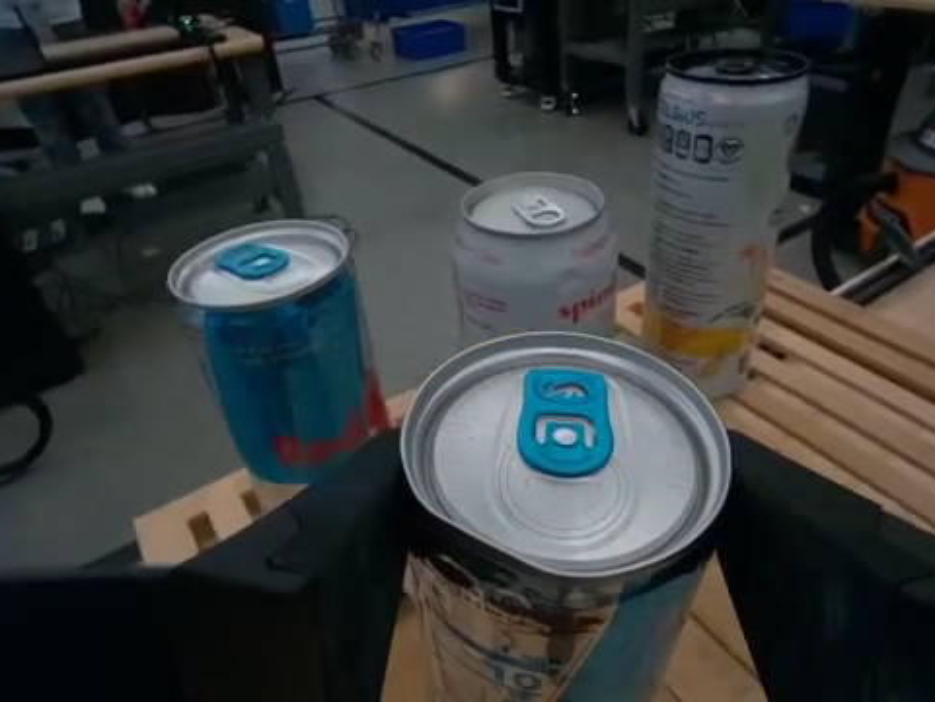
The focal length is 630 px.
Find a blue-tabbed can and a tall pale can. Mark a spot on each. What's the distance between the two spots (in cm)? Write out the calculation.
Blue-tabbed can: at (565, 459), depth ≈ 9.1 cm
Tall pale can: at (725, 195), depth ≈ 25.0 cm
Difference across the image ≈ 11.0 cm
Depth difference = 25.0 − 9.1 = 15.9 cm
Straight-line distance = √(difference across the image² + depth difference²) = √(11.0² + 15.9²) = 19.3 cm
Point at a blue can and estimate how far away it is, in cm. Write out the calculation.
Position in the image: (277, 351)
Opposite edges: (210, 381), (363, 317)
Apparent size = √((363 − 210)² + (381 − 317)²) = 166 px
Physical size ≈ 4.7 cm
Depth = focal length × physical size / apparent size = 630 × 4.7 / 166 = 17.8 cm
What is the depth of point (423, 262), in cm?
258.1
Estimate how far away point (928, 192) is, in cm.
200.9
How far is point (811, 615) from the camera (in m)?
0.073
